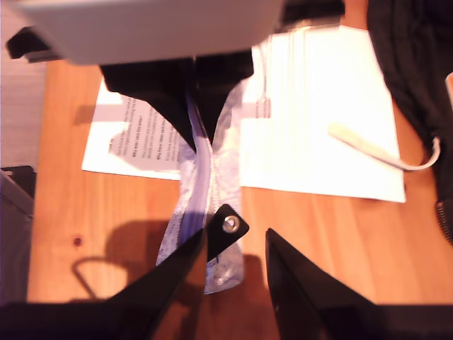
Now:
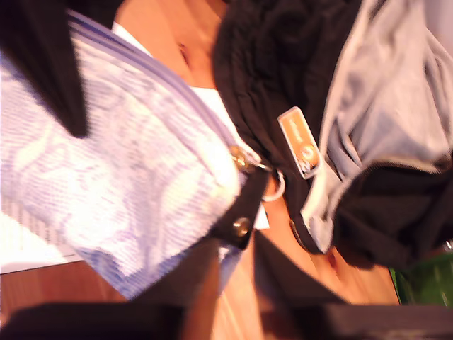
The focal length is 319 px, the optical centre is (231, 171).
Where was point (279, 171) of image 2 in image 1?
[435, 137]
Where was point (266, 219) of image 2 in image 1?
[403, 193]
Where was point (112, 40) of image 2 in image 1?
moved
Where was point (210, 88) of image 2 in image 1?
[360, 29]
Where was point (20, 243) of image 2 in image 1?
[135, 149]
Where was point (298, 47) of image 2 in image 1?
out of view
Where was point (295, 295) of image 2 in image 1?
on the gripper
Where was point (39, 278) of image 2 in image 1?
[145, 186]
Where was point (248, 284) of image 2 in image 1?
[363, 261]
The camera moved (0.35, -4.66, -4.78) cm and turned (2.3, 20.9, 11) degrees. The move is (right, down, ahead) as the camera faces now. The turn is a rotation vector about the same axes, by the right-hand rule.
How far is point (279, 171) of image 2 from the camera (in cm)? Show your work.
Match in image 1: (435, 137)
Lens distortion: small
With the camera's turn undone = (435, 137) rotated by (-2.3, -20.9, -11) degrees = (290, 131)
Parallax in y = 131 - 171 = -40 px
Pixels from centre = 131 - 171 = -40 px
Depth = (focal length × move down - pixels from centre × move ahead) / parallax = (319 × (-4.66) - (-40) × (-4.78)) / (-40) = (-1486.54 - 191.2) / (-40) = -1677.74 / (-40) = 41.9 cm
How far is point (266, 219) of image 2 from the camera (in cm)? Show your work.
Match in image 1: (403, 193)
Lens distortion: small
With the camera's turn undone = (403, 193) rotated by (-2.3, -20.9, -11) degrees = (275, 184)
Parallax in y = 184 - 219 = -35 px
Pixels from centre = 184 - 171 = 13 px
Depth = (focal length × move down - pixels from centre × move ahead) / parallax = (319 × (-4.66) - 13 × (-4.78)) / (-35) = (-1486.54 - (-62.14)) / (-35) = -1424.4 / (-35) = 40.7 cm
